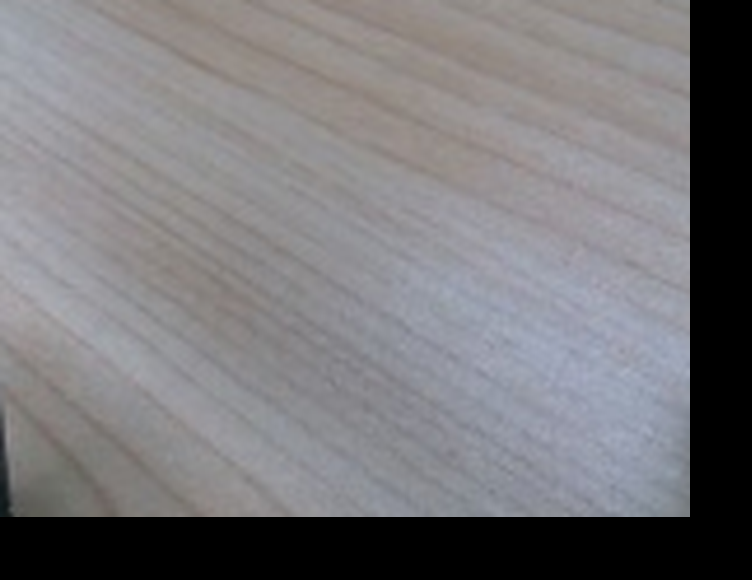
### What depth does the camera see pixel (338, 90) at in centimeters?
13

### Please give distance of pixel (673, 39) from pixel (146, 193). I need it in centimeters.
7

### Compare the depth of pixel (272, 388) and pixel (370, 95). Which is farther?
pixel (370, 95)

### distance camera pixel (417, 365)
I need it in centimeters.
11

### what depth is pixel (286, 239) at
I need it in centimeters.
12

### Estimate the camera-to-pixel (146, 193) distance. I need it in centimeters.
12

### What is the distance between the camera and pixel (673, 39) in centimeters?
13

